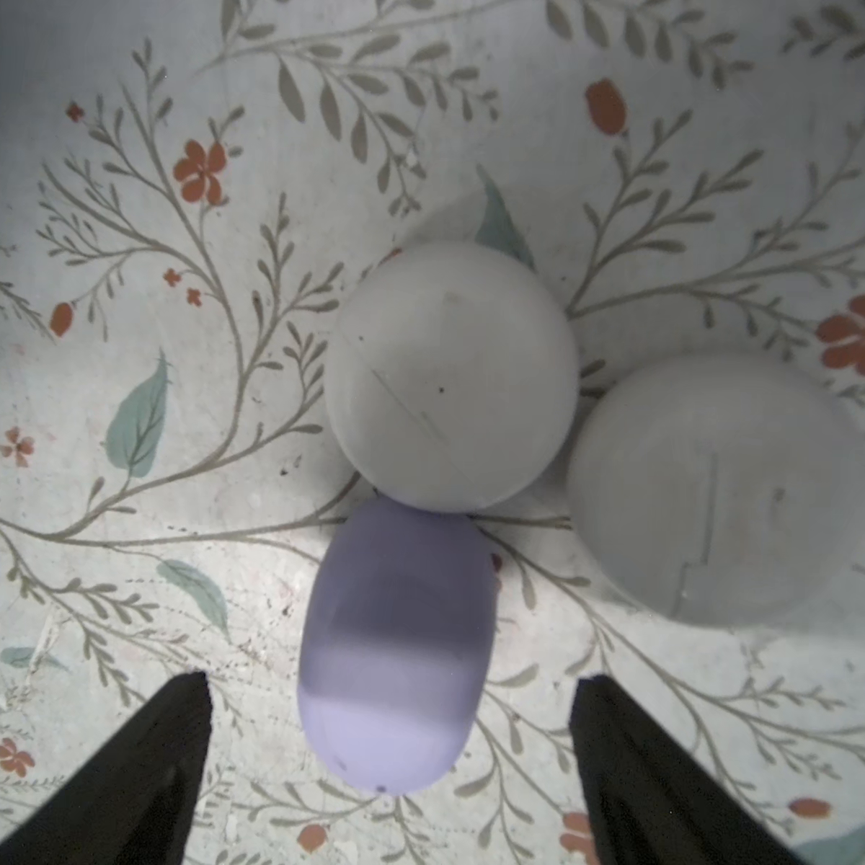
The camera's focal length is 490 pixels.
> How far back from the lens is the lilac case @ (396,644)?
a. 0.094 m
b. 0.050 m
a
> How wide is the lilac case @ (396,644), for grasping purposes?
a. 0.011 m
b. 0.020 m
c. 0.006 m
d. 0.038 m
d
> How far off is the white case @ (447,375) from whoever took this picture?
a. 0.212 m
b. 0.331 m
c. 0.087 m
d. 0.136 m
c
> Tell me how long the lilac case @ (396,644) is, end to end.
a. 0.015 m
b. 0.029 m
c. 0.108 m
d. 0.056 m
d
